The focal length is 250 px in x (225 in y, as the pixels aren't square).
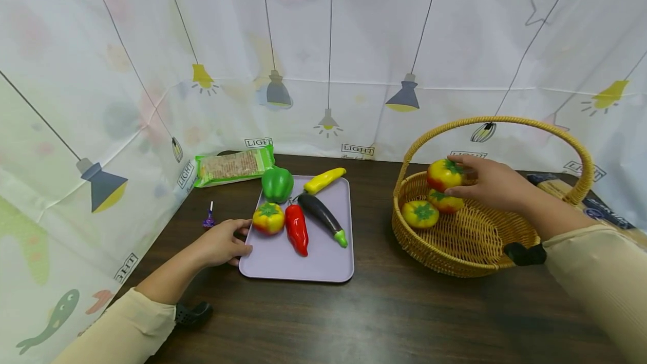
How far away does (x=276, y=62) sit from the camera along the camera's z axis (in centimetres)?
56.8

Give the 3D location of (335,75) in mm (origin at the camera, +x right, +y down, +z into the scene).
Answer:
(25, -260, 559)

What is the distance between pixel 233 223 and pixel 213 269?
9.9 cm

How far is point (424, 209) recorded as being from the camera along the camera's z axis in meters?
0.50

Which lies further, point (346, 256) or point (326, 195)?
point (326, 195)

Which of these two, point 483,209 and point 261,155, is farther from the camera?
point 261,155

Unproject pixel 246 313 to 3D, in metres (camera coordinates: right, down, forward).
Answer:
(-0.130, 0.244, 0.419)

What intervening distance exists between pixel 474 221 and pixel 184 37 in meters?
0.77

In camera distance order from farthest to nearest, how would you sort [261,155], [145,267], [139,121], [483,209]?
[261,155] → [483,209] → [145,267] → [139,121]

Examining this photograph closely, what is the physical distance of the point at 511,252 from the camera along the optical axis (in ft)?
1.21

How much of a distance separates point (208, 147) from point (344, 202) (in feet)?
1.50

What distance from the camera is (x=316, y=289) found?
453 millimetres

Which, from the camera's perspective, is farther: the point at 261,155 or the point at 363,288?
the point at 261,155

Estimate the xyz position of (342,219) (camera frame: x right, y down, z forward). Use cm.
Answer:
(4.1, 9.0, 54.8)

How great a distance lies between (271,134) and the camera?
0.74 meters

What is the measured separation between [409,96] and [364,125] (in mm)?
133

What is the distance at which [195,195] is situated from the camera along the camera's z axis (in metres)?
0.64

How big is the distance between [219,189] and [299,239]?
11.54 inches

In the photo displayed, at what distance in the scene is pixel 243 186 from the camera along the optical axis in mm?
662

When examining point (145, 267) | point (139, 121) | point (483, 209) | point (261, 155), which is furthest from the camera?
point (261, 155)

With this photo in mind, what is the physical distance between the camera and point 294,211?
547 mm

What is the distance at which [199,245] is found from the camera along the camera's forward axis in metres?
0.41

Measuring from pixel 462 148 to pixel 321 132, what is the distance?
378 mm
